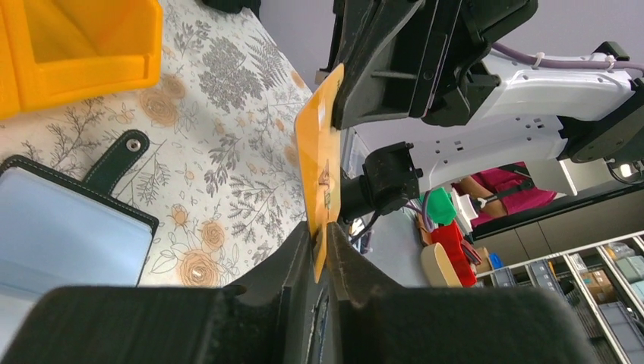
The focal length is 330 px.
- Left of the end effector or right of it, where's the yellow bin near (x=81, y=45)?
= left
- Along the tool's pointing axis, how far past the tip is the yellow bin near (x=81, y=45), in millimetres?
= 197
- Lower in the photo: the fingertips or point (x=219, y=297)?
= Point (x=219, y=297)
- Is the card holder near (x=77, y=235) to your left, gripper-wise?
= Yes
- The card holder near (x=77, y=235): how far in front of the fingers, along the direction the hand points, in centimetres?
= 3.0
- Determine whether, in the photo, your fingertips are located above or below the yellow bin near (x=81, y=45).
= Below
